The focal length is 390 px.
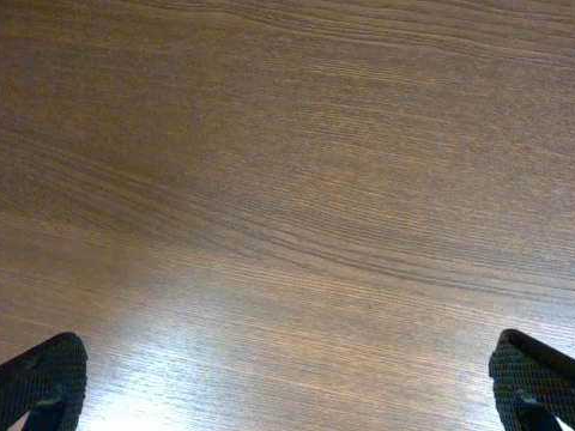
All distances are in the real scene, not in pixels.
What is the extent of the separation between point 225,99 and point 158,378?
0.245m

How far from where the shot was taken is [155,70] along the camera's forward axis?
11.76 inches

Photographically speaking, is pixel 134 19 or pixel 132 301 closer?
pixel 134 19

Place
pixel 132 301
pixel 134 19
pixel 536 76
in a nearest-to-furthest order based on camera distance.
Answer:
pixel 536 76
pixel 134 19
pixel 132 301

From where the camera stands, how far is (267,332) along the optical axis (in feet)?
1.046

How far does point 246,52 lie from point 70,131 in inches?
6.21

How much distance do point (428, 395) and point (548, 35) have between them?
27.6 centimetres

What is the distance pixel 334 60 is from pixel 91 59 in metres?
0.188

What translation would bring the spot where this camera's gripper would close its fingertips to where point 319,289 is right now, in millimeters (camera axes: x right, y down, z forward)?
(22, 24, 210)

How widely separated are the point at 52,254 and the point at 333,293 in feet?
0.799

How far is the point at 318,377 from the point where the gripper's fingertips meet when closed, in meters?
0.245

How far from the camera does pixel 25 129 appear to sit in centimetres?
32.6

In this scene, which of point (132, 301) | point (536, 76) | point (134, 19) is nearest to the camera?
point (536, 76)

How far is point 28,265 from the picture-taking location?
34.8 centimetres

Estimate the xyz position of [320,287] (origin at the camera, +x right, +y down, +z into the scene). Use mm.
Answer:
(26, 57, 305)

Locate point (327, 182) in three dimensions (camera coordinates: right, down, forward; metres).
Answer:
(0.030, -0.024, 0.290)

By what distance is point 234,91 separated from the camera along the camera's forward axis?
291 mm

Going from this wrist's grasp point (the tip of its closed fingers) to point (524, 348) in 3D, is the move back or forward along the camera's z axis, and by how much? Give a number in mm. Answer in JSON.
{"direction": "back", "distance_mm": 19}

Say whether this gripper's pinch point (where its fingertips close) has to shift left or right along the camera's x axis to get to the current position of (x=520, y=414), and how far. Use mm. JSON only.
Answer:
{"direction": "right", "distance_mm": 41}

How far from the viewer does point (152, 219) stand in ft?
1.049

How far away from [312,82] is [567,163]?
7.34 inches

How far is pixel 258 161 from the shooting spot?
296 mm

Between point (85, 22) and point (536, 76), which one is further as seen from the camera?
point (85, 22)

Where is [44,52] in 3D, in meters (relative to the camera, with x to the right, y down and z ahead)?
(-0.191, -0.129, 0.312)

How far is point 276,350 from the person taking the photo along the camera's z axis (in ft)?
1.050

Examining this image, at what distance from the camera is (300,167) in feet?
0.956

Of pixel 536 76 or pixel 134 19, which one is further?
pixel 134 19
